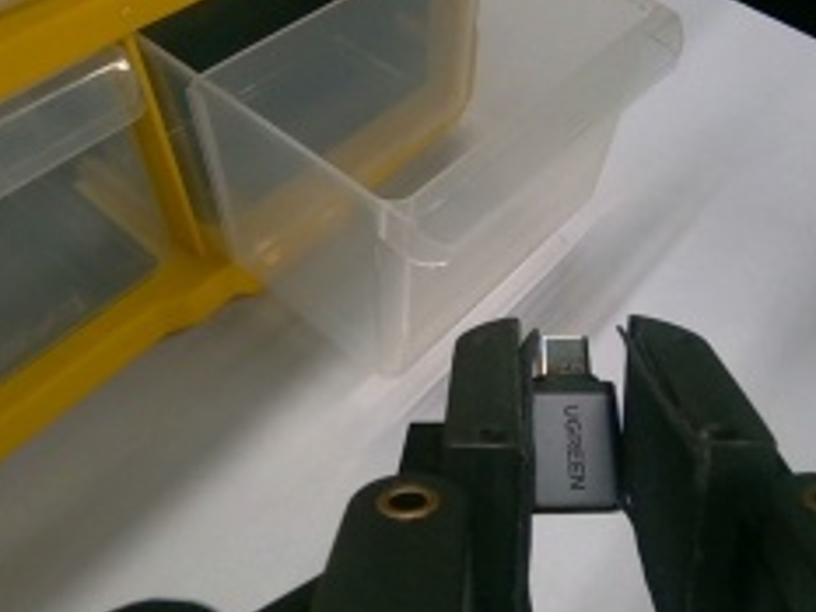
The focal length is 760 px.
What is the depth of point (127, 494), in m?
0.227
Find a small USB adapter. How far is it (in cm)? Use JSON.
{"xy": [572, 421], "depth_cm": 9.3}
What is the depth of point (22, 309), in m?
0.211
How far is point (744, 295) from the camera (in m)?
0.296
